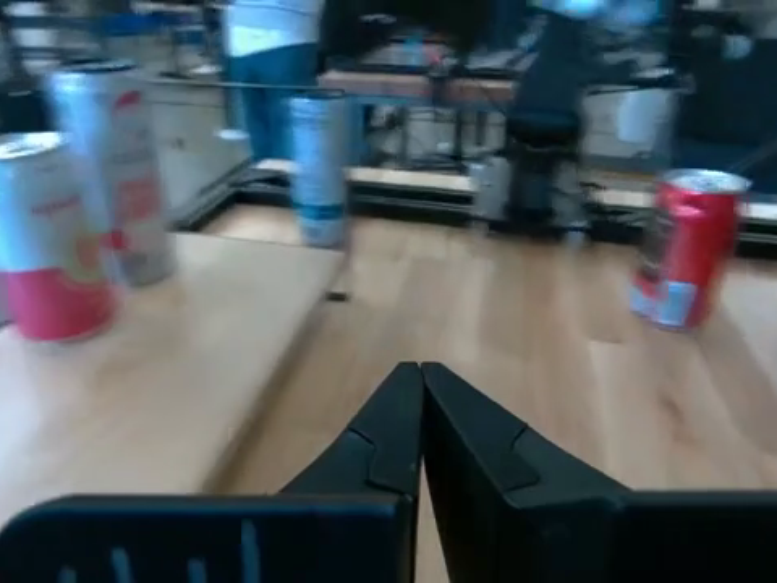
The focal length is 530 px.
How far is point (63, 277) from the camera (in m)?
0.312
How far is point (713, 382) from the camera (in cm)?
38.6
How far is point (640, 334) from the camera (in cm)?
44.1
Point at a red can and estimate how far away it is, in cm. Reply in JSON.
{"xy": [692, 225], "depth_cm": 39.1}
